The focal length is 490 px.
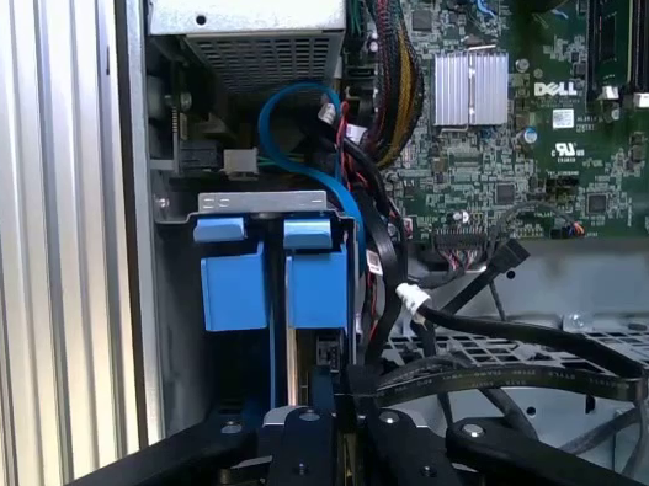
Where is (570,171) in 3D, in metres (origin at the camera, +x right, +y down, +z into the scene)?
(0.152, -0.044, 0.306)

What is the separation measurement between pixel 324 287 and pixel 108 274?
0.206m

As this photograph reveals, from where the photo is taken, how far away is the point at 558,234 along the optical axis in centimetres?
30.8

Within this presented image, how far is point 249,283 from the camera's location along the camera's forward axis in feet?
0.553

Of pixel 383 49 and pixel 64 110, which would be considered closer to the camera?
pixel 383 49

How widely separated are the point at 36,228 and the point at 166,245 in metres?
0.194

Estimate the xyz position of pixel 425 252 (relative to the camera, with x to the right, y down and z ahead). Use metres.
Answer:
(0.062, 0.006, 0.307)

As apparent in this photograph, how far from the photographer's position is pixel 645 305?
330 millimetres

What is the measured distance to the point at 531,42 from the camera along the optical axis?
0.296m

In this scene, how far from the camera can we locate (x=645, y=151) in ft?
1.007

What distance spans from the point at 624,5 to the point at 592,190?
105mm

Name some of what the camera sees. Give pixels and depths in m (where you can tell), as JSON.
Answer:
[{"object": "light blue cable", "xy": [265, 127]}, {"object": "blue carriers", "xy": [317, 289], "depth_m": 0.169}, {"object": "green circuit board", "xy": [558, 97], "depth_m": 0.300}, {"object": "disk", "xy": [297, 348], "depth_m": 0.178}, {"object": "flat black cable", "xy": [521, 372]}, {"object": "grey metal bracket", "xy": [264, 199], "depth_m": 0.165}]

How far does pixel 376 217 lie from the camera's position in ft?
0.699

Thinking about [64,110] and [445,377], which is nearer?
[445,377]

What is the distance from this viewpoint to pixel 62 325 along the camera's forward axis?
0.318 meters

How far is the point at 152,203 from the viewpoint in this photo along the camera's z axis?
0.157 meters

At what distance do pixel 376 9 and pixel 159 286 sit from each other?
6.13 inches

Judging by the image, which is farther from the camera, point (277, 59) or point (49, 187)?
point (49, 187)
